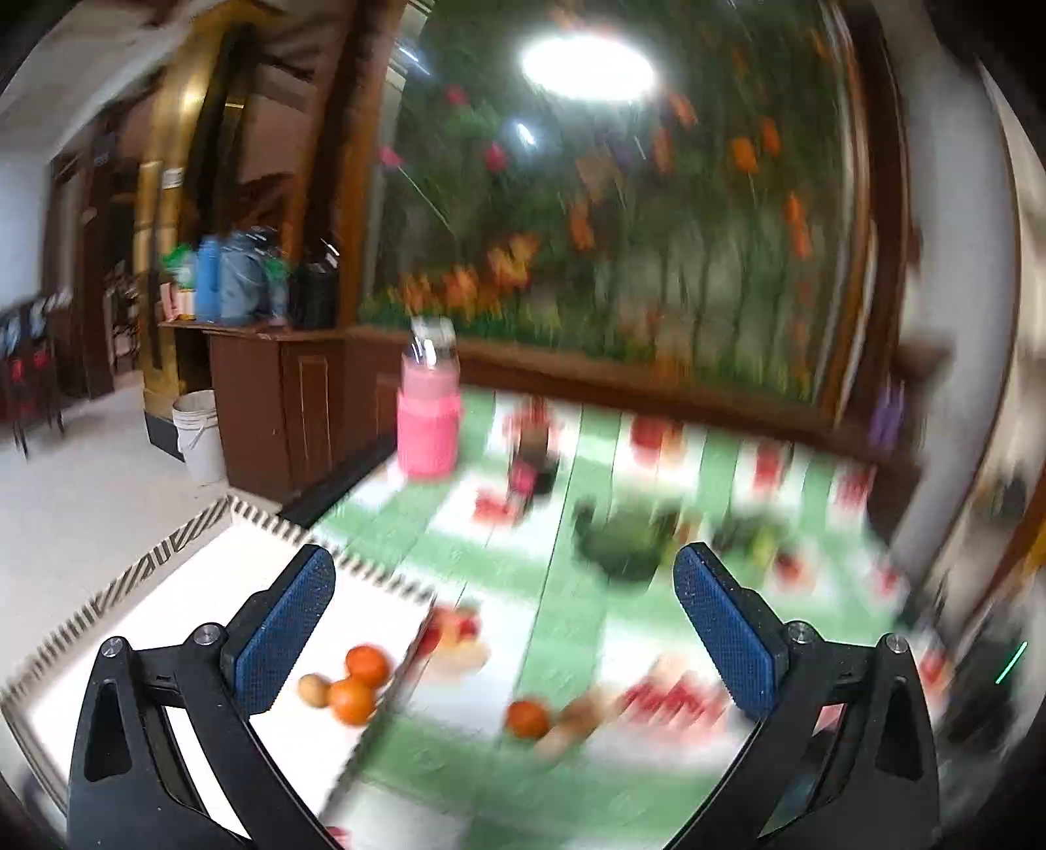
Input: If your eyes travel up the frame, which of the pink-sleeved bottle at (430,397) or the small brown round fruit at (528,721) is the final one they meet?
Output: the pink-sleeved bottle
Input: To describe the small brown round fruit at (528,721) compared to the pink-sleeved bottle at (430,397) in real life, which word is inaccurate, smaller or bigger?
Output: bigger
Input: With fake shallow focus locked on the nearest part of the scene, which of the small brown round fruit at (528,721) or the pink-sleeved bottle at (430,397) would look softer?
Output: the pink-sleeved bottle
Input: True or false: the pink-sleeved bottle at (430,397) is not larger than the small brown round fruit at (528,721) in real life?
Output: false
